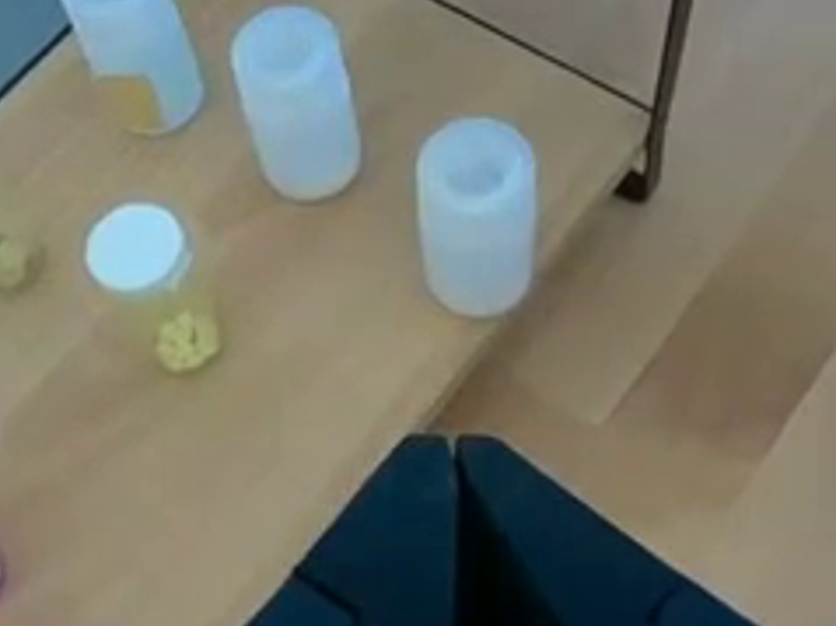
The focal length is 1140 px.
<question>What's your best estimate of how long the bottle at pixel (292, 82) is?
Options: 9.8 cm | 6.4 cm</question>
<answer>6.4 cm</answer>
